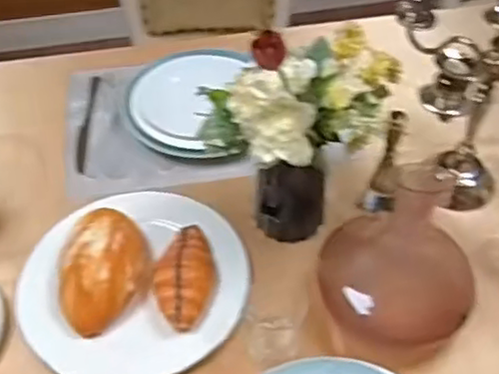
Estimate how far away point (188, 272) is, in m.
0.842
